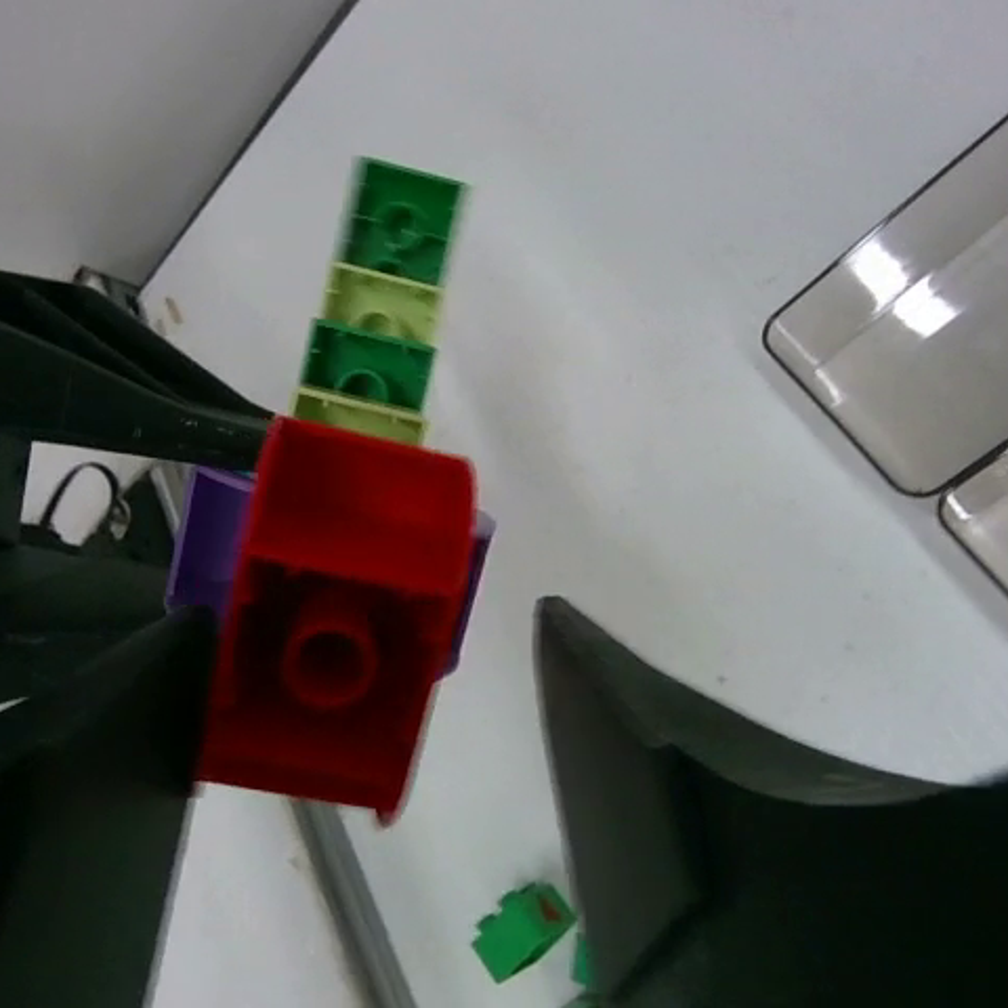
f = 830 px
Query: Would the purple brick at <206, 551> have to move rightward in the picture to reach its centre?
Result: yes
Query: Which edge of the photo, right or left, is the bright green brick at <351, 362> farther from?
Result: right
